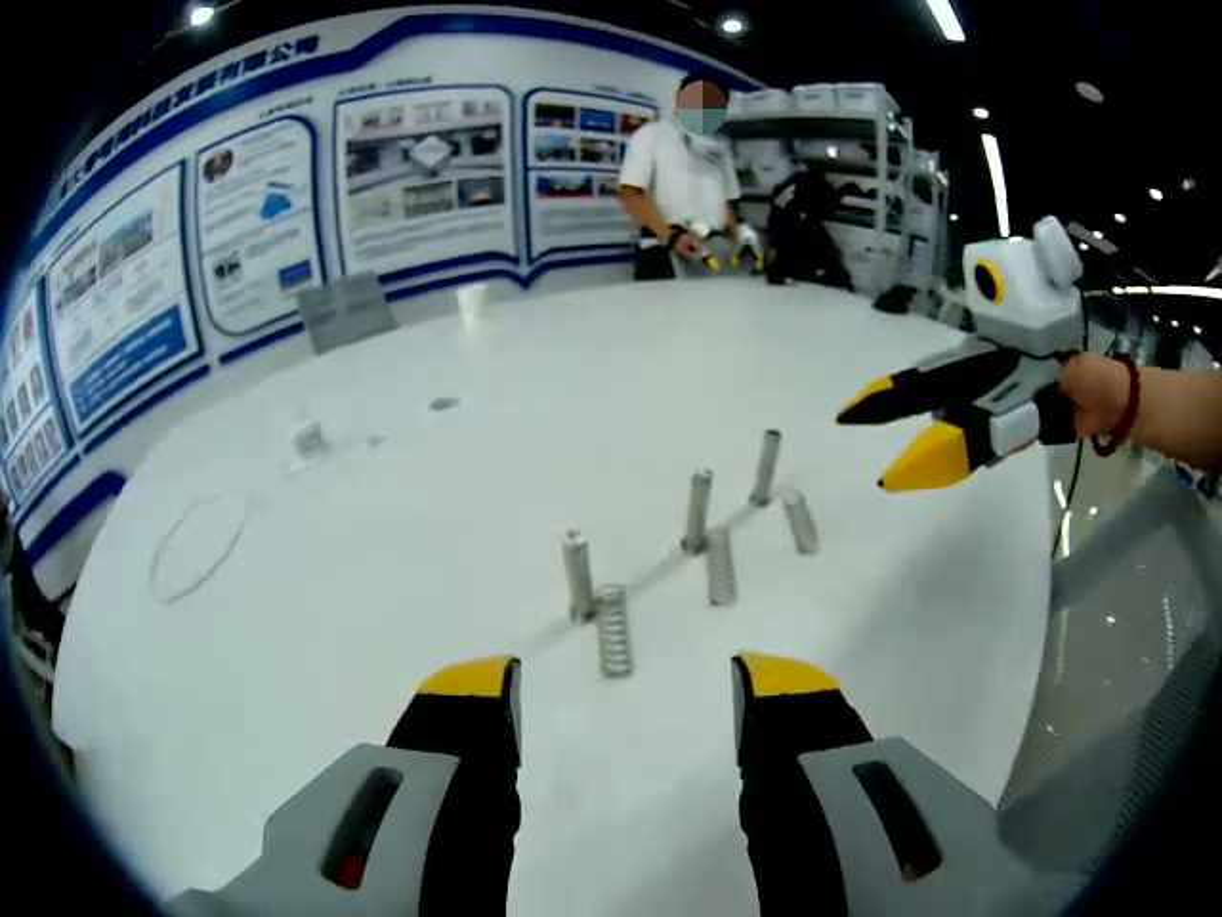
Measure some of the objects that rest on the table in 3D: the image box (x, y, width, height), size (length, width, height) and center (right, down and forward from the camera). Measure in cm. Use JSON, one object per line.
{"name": "metal peg", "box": [561, 531, 35, 92], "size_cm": [1.3, 0.9, 5.7], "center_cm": [-1.6, 6.2, 19.7]}

